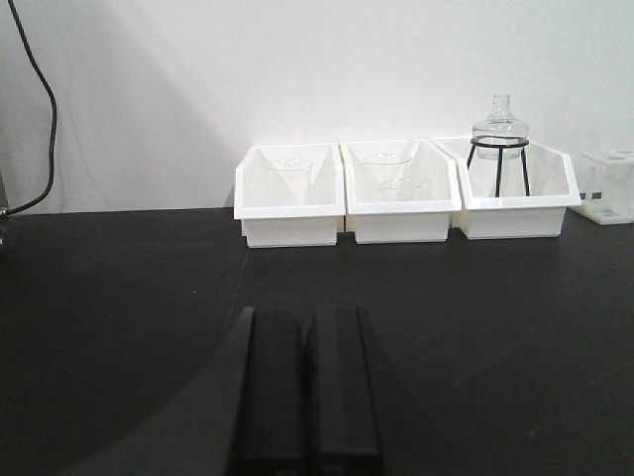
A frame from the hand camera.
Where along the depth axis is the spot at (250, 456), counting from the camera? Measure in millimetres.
72
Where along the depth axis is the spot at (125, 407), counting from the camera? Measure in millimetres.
393
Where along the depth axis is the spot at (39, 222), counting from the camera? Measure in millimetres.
860
